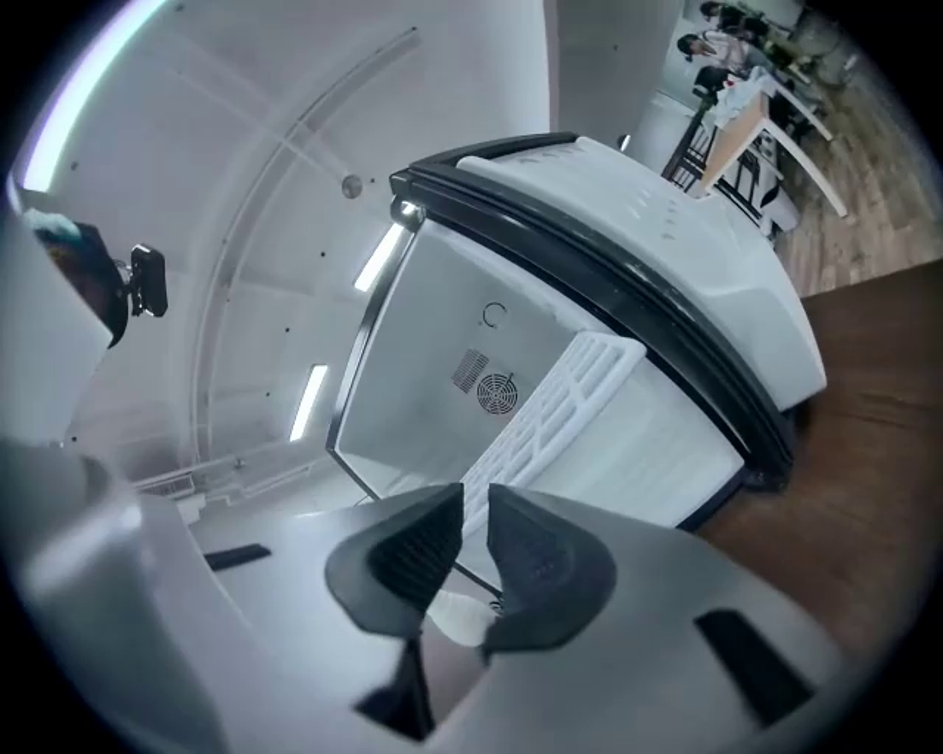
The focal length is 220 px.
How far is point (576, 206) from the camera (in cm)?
12.6
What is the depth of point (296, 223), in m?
1.644
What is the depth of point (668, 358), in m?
0.132
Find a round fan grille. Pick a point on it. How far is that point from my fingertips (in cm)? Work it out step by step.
Where the fingertips would meet: pixel (462, 482), depth: about 10.7 cm
Round fan grille: pixel (500, 393), depth: about 43.2 cm
Ahead = object depth - fingertip depth = 43.2 - 10.7 = 32.5 cm
Right of the fingertips: about 5.4 cm
Down from the fingertips: about -2.2 cm
Distance = sqrt(ahead^2 + right^2 + down^2) = sqrt(32.5^2 + 5.4^2 + (-2.2)^2) = 33.0 cm
